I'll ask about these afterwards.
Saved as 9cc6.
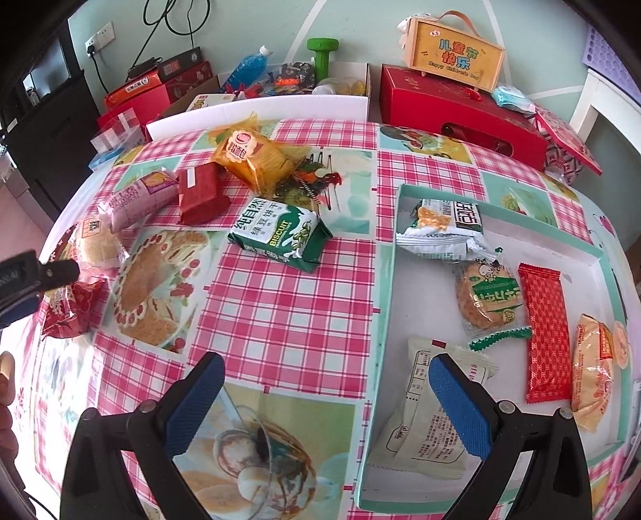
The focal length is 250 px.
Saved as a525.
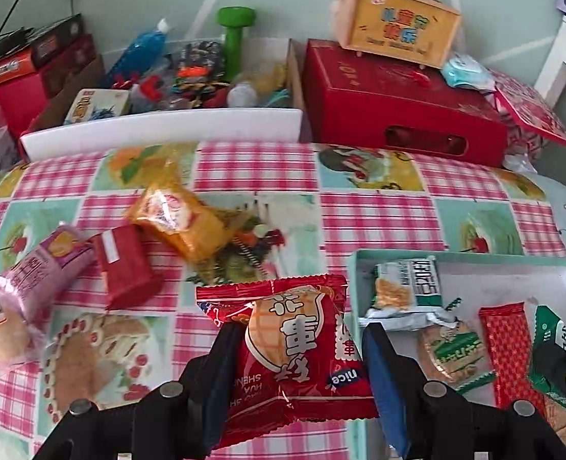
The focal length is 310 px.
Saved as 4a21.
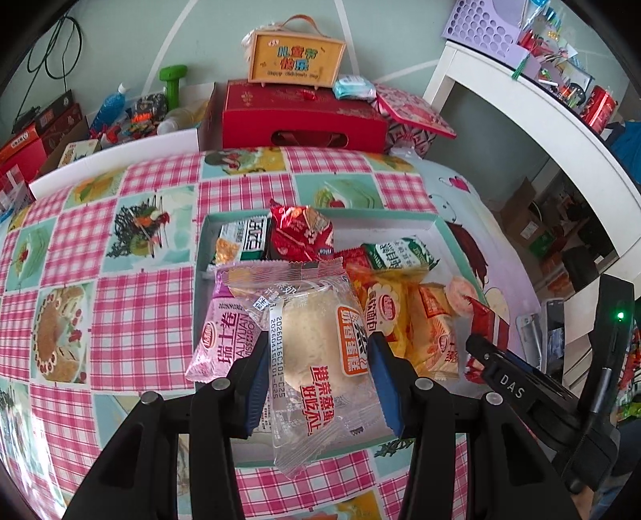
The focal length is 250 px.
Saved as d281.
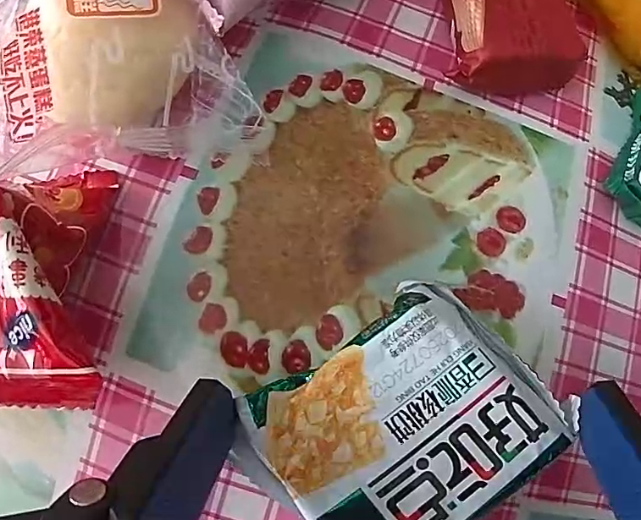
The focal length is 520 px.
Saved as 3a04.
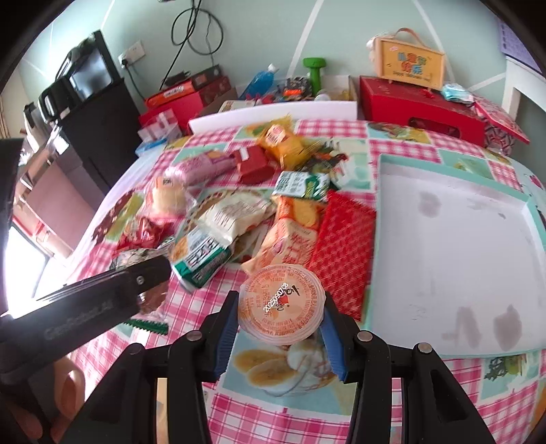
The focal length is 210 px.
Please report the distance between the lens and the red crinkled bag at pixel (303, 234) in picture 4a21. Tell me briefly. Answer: Estimated at 20.6 cm.
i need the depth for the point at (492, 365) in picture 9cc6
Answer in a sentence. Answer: It's 12.4 cm away.
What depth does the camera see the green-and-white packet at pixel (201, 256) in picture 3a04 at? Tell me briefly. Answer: Roughly 19.6 cm from the viewpoint.
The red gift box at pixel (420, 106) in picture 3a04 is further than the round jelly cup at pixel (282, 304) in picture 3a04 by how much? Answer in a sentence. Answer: The red gift box at pixel (420, 106) in picture 3a04 is farther by 20.7 cm.
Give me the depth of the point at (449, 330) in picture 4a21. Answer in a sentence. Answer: It's 19.3 cm away.
